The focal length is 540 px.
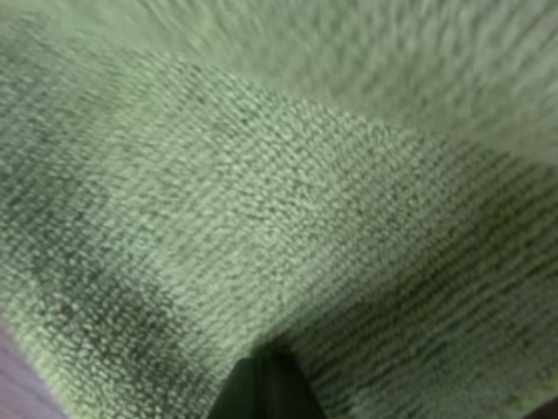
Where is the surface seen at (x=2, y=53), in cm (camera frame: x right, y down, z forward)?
(-4.8, -2.7, 9.1)

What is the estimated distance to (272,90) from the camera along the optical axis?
0.084 m

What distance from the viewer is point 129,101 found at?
0.290 feet

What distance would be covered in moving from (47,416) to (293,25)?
0.318 ft

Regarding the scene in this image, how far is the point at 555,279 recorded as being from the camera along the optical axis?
0.081 m

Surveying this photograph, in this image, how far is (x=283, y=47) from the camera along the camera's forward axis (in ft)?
0.258

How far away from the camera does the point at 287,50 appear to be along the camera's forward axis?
79mm

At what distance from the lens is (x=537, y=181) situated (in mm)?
78

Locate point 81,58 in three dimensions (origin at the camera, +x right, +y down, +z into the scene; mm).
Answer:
(-33, -25, 89)

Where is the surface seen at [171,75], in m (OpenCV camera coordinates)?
(-0.018, -0.022, 0.086)

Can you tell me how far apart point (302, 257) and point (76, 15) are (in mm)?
54

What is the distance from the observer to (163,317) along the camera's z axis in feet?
0.323

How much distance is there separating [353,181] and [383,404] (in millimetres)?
39

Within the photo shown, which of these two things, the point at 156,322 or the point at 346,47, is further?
the point at 156,322

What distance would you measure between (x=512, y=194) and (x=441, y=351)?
0.028m

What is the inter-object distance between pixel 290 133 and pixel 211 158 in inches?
0.54

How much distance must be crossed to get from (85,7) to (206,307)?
0.054 metres

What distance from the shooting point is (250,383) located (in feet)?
0.273

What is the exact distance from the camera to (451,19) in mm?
70

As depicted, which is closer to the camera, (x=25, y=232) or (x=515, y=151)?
(x=515, y=151)
